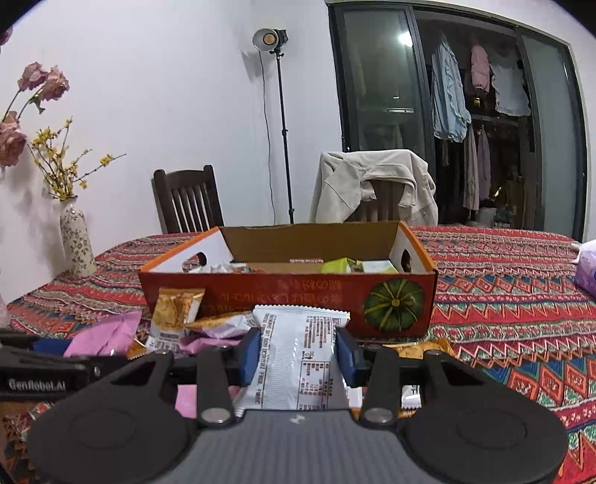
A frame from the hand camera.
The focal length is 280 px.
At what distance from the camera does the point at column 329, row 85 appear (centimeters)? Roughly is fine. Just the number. 166
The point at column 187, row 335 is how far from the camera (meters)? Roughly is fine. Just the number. 0.24
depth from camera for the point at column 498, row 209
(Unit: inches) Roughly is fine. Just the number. 117
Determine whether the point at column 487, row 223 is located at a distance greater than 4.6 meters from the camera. nope
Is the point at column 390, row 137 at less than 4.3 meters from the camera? yep
